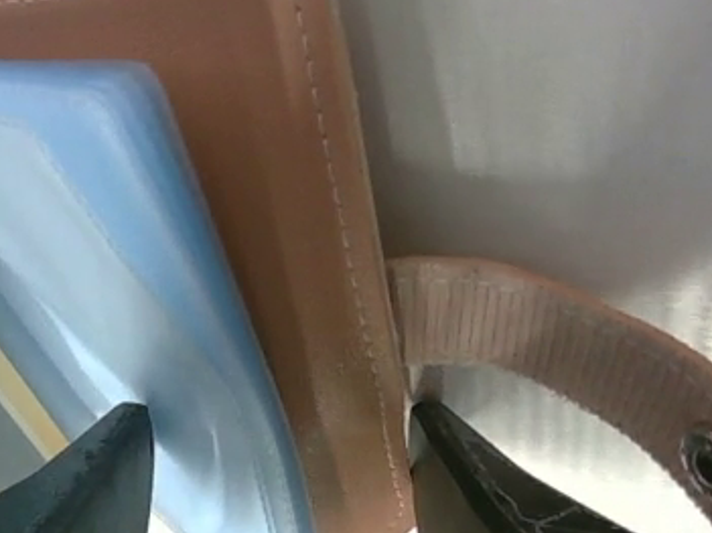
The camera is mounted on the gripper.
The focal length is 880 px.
**Question:** I'd like the distance from the camera to the spot at (672, 3). [centimeters] Return JSON.
**Answer:** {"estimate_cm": 9.3}

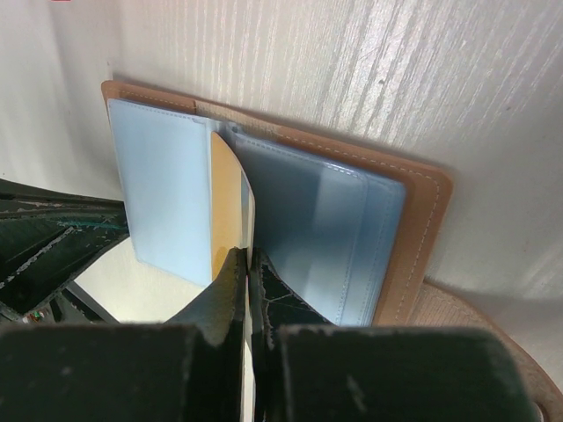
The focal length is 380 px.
**Question:** I'd like the distance from the camera to the spot at (503, 403). [centimeters] Return JSON.
**Answer:** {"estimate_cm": 3.1}

